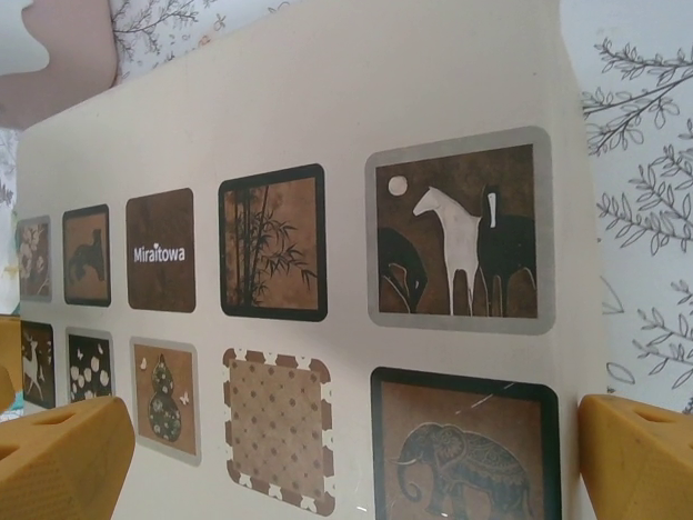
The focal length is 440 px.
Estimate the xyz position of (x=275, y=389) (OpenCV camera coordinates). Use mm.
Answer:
(-19, 35, 120)

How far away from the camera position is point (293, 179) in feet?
0.376

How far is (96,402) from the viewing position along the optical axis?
8.7cm

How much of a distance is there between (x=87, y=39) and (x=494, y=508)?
354 mm

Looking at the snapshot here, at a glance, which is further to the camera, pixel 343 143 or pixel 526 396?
pixel 343 143

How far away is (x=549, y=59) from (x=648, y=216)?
3.51 inches

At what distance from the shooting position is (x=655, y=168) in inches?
5.53

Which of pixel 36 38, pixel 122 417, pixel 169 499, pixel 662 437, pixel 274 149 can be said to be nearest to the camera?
pixel 662 437

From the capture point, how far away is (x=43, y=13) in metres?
0.272

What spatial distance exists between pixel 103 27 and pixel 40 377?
0.804 ft

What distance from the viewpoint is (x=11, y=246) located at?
276 mm

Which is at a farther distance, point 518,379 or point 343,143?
point 343,143

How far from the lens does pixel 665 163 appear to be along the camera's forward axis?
0.456 feet

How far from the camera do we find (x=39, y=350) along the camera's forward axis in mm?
203

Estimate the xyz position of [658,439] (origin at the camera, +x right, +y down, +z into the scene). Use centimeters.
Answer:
(5.1, 3.0, 7.1)

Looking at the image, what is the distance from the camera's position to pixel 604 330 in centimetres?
15.0

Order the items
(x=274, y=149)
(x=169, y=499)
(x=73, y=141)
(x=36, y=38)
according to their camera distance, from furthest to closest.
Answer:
1. (x=36, y=38)
2. (x=73, y=141)
3. (x=169, y=499)
4. (x=274, y=149)

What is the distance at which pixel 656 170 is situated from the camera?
0.460ft

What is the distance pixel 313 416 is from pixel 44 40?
29.9 cm

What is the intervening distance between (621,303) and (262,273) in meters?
0.120

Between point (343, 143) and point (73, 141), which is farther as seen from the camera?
point (73, 141)

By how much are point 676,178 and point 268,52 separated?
5.19 inches

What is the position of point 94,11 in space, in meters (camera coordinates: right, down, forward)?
(-0.176, -0.174, 0.304)
